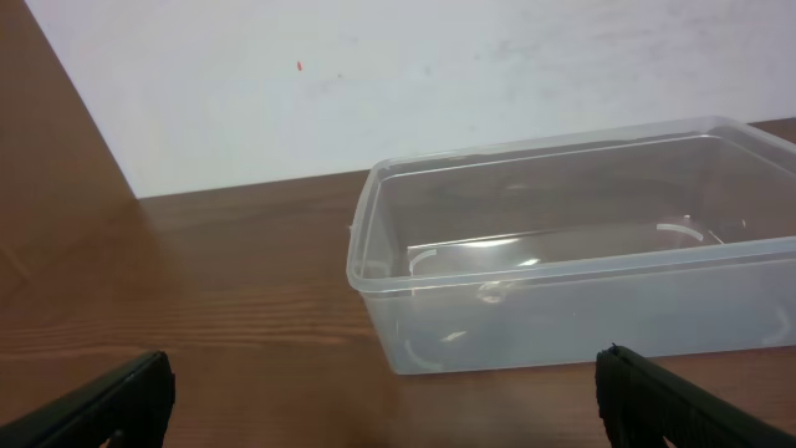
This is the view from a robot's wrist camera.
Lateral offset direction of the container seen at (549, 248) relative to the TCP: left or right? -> right
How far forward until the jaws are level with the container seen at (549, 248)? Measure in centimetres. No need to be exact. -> 27
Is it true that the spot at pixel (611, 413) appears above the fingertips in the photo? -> no
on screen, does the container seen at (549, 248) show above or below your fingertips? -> above
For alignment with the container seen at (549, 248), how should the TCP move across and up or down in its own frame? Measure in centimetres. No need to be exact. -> 14 right and 12 down
